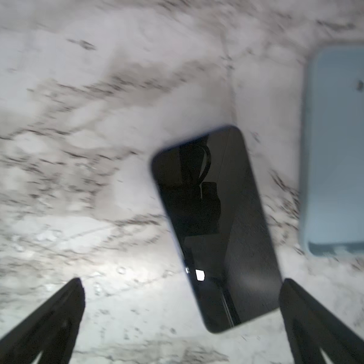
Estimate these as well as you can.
Operator: Along whichever side is longest, how long is the blue-edged phone located at column 215, row 227? Measure in inches.
Robot: 5.7 inches
Operator: the blue-edged phone located at column 215, row 227 how wide
Measure in inches.
Robot: 2.7 inches
Operator: Tell me the distance from the viewpoint to the blue-edged phone located at column 215, row 227. Measure in inches.
Robot: 6.0 inches
Operator: depth from camera for the light blue phone case located at column 351, row 151
Measure in inches.
Robot: 6.5 inches
